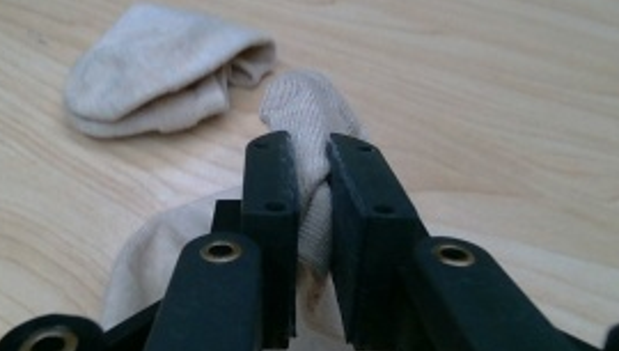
the spot at pixel <494, 12> range from camera (centimeters): 29.7
distance from camera to the spot at pixel <555, 72> (centimeters): 26.5
the spot at pixel <253, 90> depth (centimeters): 24.1
